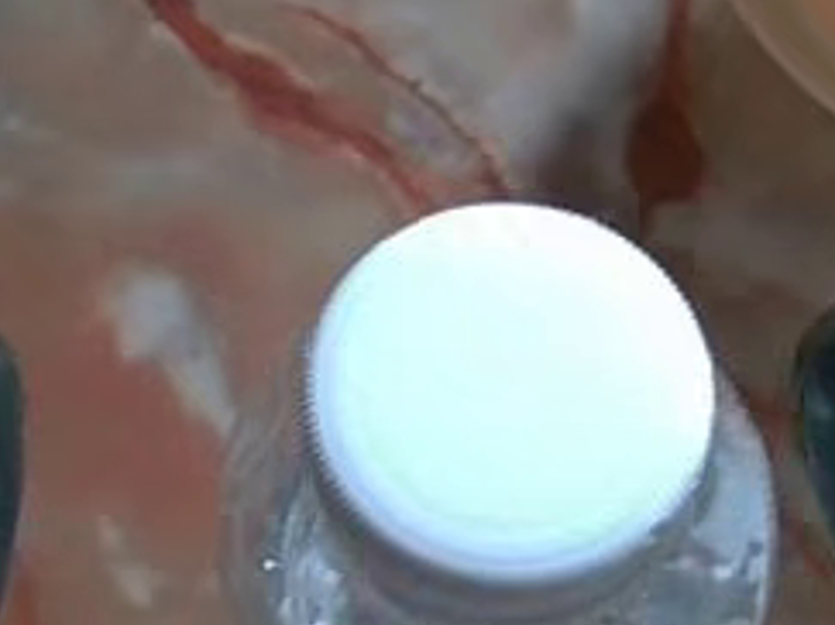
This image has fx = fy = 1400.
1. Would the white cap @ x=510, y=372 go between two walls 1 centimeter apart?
No.
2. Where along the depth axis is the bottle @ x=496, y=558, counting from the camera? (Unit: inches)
Depth: 3.6 inches.
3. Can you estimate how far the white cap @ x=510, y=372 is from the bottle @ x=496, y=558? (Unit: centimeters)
The distance is about 1.3 centimeters.
